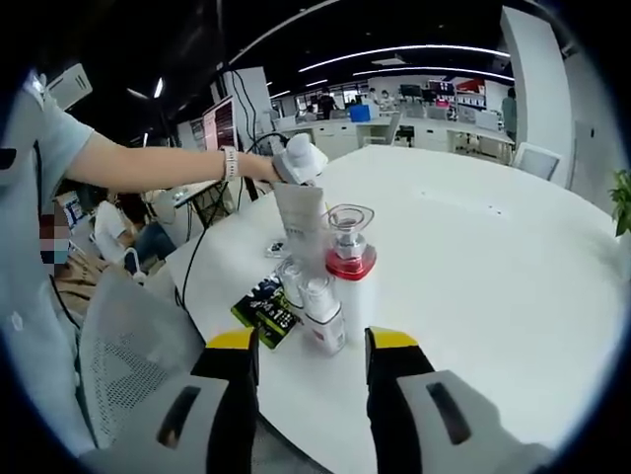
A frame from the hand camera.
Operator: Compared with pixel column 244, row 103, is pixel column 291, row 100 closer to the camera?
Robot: nope
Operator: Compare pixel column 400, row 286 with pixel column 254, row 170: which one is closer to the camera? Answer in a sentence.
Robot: I'd say pixel column 400, row 286.
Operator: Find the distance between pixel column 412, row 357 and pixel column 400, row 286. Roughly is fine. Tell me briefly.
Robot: Approximately 9in.
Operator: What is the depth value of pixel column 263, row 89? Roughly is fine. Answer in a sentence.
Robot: It's about 140in away.
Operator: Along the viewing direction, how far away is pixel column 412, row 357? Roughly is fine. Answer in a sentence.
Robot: Pixel column 412, row 357 sits about 3in away.
